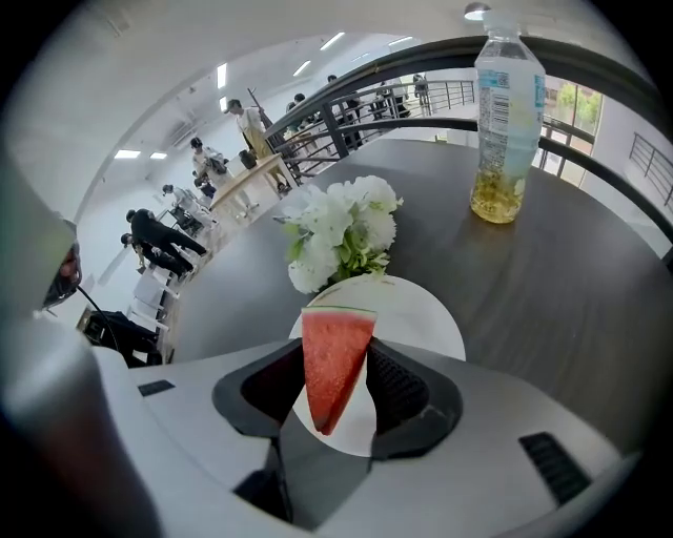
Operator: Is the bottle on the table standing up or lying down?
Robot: The bottle is standing upright.
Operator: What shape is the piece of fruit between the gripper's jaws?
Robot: A triangular wedge
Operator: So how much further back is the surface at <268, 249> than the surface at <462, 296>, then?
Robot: 6.4 inches
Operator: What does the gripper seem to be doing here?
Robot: It seems to be picking up or placing a slice of watermelon at a plate.
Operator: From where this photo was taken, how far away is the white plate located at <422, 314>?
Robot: 4.7 inches
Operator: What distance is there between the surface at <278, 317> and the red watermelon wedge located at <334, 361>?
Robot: 4.8 inches
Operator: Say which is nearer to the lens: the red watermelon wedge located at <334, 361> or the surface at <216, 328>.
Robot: the red watermelon wedge located at <334, 361>
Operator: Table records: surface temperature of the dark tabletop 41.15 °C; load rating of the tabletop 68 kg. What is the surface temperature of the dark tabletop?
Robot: 41.15 °C
